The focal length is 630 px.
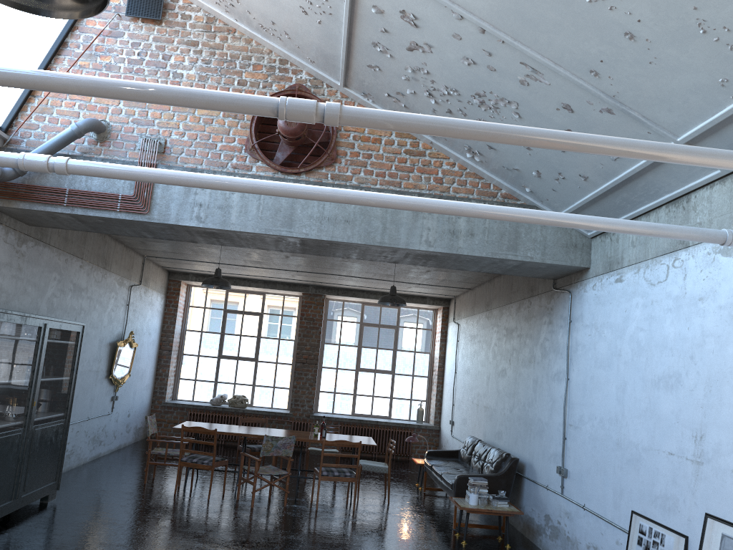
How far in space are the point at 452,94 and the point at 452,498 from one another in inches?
206

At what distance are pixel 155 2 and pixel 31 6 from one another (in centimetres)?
592

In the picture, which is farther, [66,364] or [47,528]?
[66,364]

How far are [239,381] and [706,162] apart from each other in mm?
14147

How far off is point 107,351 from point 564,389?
26.1ft

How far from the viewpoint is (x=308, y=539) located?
7.45 m

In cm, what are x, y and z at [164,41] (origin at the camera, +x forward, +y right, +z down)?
(746, -237, -274)

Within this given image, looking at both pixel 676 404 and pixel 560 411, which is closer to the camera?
pixel 676 404

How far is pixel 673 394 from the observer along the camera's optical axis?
5348 mm

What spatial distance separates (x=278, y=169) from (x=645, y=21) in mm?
4313

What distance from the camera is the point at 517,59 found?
200 inches

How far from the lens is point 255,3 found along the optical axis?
265 inches

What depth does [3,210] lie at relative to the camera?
7163 millimetres

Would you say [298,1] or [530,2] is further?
[298,1]

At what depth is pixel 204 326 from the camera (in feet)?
52.2

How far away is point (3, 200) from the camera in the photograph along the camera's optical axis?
6.97 metres

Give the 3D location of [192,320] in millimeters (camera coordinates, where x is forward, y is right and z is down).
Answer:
(15903, -4367, 1139)

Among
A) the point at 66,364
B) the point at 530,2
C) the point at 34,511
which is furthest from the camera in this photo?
the point at 66,364

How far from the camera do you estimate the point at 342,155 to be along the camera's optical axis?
7.42 metres

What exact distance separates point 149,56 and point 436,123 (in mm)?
5807

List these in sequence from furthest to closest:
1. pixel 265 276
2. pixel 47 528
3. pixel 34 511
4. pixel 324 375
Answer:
pixel 324 375 > pixel 265 276 > pixel 34 511 > pixel 47 528

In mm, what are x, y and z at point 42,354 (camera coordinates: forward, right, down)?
(7394, -3773, 921)

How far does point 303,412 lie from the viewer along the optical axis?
15.0 m
